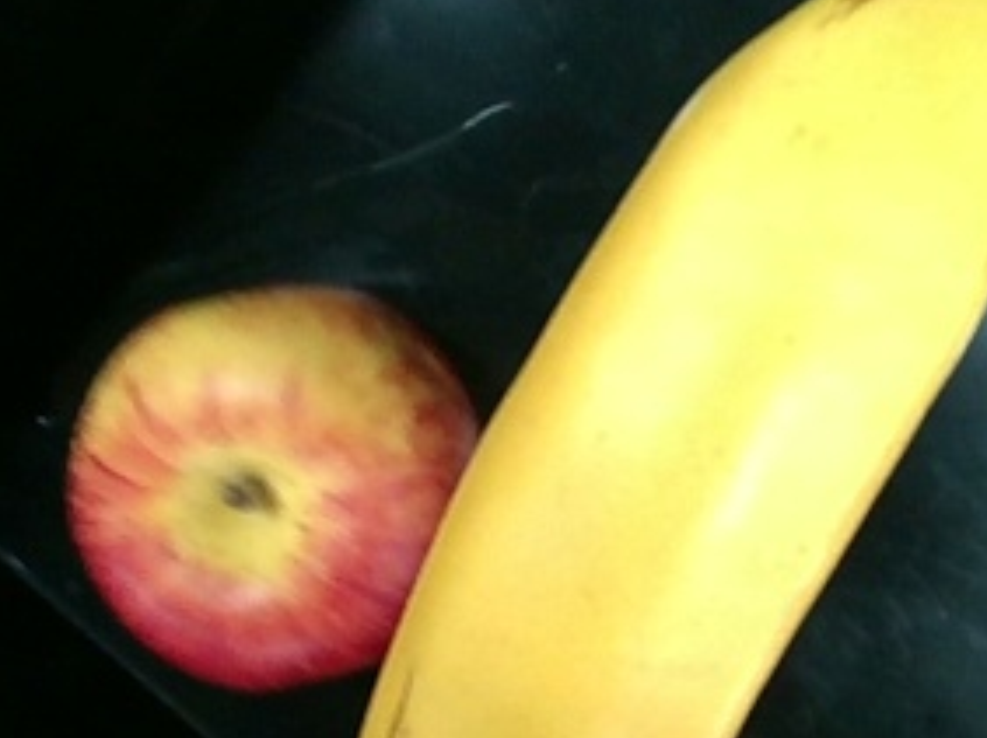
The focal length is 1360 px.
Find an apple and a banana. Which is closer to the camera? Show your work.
Apple: pixel (278, 435), depth ≈ 22.7 cm
Banana: pixel (761, 330), depth ≈ 12.5 cm
Compare the depths: 12.5 < 22.7
Closer: banana
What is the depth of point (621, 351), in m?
0.127
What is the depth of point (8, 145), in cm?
25.3
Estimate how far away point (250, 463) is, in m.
0.229
